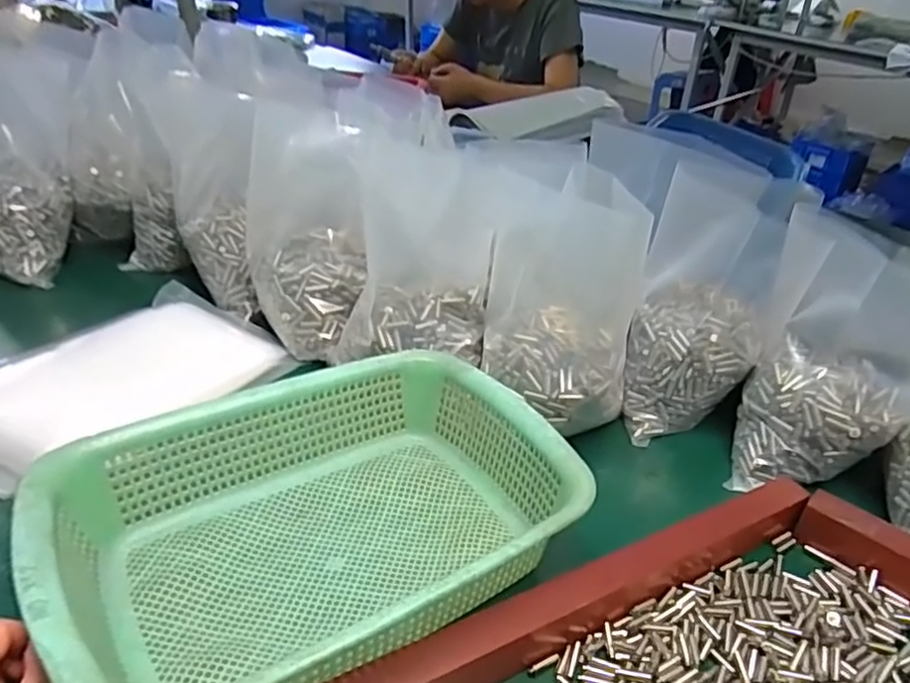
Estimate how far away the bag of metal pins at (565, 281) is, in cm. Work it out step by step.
Edges: (586, 162), (545, 418)
Actual span ~ 21.5 cm
Apparent span = sqrt((586 - 545)**2 + (418 - 162)**2) = 259 px
Focal length ~ 640 px
Distance from the camera = focal length * actual span / apparent span = 640 * 21.5 / 259 = 53.1 cm
